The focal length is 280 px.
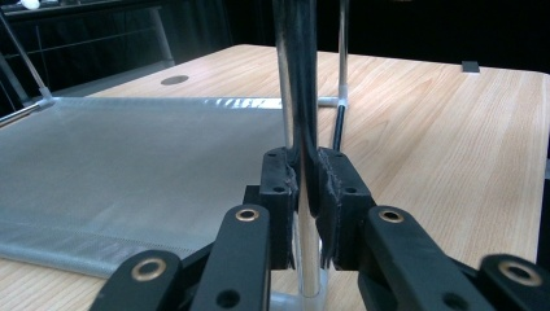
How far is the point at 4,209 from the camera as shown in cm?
24.6

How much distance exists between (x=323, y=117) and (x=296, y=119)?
25.6 cm

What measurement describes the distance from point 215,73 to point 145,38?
1432mm

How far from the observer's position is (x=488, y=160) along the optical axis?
240 millimetres

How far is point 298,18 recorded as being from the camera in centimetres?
7.0

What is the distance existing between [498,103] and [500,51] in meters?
0.603

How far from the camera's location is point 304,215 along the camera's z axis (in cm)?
9.8

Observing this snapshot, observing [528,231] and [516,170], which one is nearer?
[528,231]

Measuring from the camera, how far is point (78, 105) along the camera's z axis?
17.76 inches

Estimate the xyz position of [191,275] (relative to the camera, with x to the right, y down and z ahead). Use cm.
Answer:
(-2.0, 2.8, 6.5)

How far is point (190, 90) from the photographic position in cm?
46.2

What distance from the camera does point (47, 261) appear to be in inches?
7.56

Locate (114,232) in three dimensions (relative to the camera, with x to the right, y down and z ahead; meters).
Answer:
(-0.121, 0.057, 0.210)

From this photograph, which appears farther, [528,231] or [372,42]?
[372,42]

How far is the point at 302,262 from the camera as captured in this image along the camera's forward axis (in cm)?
11.4

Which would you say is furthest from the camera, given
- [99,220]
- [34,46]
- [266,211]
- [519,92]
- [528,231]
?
[34,46]

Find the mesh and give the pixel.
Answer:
(130, 161)
